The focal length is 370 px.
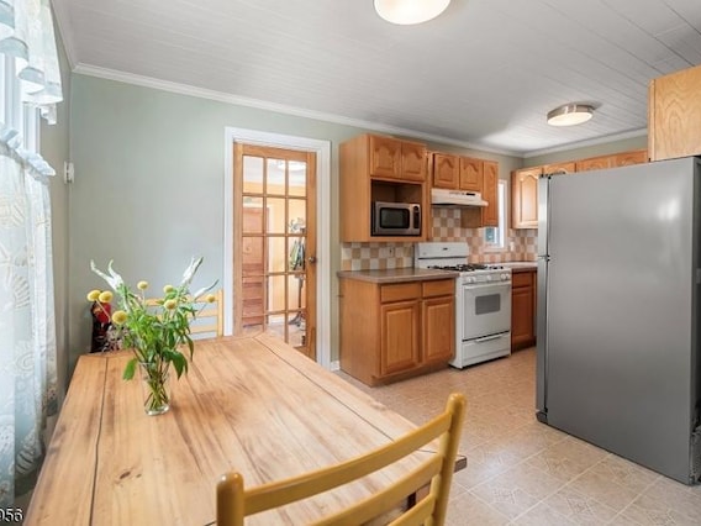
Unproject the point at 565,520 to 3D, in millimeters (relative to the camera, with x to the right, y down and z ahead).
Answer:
(946, 1130, 1647)

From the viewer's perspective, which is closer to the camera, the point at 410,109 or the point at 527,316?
the point at 410,109

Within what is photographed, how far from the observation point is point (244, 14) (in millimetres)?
1942

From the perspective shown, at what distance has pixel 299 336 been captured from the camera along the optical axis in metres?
3.46

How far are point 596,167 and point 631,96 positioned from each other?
1.20 metres

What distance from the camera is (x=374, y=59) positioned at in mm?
2443

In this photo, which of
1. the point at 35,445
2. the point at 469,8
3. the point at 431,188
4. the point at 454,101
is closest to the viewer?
the point at 35,445

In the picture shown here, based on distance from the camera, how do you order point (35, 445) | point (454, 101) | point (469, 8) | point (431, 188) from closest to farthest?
point (35, 445)
point (469, 8)
point (454, 101)
point (431, 188)

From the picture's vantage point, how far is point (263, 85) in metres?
2.82

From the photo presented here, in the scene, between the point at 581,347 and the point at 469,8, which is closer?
the point at 469,8

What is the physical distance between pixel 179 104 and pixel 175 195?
690 millimetres

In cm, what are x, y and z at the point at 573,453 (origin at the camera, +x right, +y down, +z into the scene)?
(129, 110, 217)

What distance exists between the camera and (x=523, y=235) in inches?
205

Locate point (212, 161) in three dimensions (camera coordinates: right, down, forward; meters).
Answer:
(-1.09, -0.80, 2.96)

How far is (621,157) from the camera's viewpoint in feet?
13.0

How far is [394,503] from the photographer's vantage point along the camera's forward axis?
0.62 meters

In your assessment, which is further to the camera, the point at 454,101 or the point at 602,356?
the point at 454,101

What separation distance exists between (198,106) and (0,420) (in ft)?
8.33

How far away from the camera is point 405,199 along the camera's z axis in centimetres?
392

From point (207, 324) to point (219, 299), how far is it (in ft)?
3.00

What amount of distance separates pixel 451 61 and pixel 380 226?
147cm

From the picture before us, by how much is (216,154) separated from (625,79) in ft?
10.2

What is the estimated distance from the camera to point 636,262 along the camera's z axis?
2.05m
